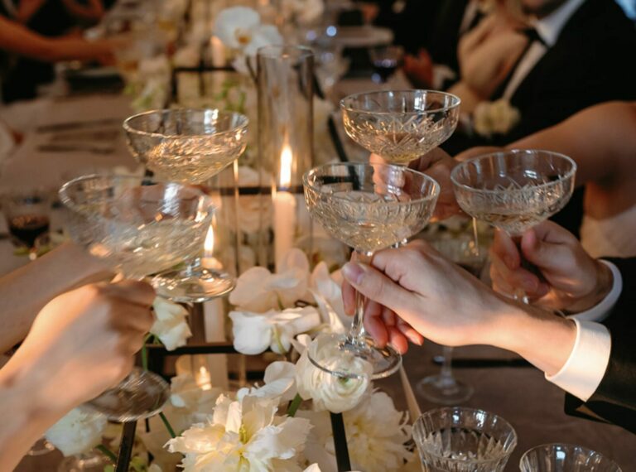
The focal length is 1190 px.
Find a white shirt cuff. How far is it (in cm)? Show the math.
Position in the image: (585, 360)
Endpoints: (572, 394), (599, 324)
Span in the image = sqrt((599 - 572)^2 + (394 - 324)^2) = 75 px
Actual span ≈ 6.3 cm
Depth = focal length * actual span / span in the image = 1190 * 6.3 / 75 = 100.0 cm
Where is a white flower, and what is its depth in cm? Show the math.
Position in the image: (243, 439)
Endpoints: (168, 447), (310, 427)
Span in the image = sqrt((310 - 168)^2 + (447 - 427)^2) = 143 px
Actual span ≈ 10.3 cm
Depth = focal length * actual span / span in the image = 1190 * 10.3 / 143 = 85.7 cm
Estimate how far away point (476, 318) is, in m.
0.950
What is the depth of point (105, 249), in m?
0.921
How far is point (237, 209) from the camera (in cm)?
122.7
